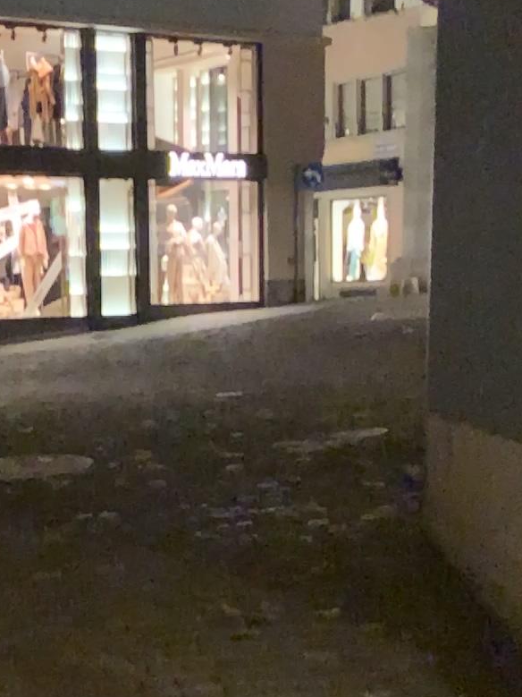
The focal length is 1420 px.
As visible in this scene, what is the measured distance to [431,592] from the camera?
4556 mm

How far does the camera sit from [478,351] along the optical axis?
4.65 m

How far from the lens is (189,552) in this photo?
496cm

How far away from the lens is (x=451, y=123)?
4.73 metres
